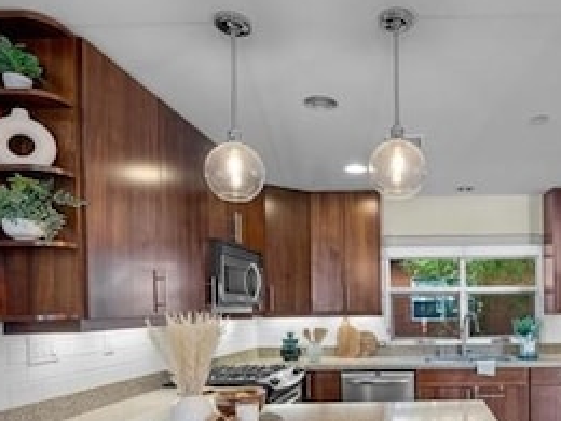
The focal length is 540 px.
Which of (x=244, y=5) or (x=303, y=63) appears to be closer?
(x=244, y=5)

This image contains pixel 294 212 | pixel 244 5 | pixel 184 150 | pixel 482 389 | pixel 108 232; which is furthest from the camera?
pixel 294 212

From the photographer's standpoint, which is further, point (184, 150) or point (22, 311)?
point (184, 150)

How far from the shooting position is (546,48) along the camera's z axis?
2.06 metres

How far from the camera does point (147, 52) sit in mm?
2456

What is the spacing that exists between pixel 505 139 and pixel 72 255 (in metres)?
2.40

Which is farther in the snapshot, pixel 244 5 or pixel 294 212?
pixel 294 212

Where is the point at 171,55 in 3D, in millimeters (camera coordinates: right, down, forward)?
(-376, -579, 2451)

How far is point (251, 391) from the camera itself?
215 cm

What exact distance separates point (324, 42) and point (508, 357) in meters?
3.45

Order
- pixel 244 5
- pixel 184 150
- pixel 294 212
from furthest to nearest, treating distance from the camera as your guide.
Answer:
pixel 294 212
pixel 184 150
pixel 244 5

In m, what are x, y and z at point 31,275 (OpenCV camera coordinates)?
(-0.87, 0.27, 2.26)

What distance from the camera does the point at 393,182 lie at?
77.1 inches

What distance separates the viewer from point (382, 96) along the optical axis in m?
2.67

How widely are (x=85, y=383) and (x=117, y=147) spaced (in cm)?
112

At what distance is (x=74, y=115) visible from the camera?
231cm

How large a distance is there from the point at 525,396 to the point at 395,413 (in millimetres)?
2245

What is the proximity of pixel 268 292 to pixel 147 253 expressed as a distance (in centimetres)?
211

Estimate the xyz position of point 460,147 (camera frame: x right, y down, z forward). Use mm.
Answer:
(1171, -398, 3388)

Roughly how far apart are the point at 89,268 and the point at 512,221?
12.3 ft

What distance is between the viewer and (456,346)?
4627 mm

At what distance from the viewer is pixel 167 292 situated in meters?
2.79

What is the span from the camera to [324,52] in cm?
228
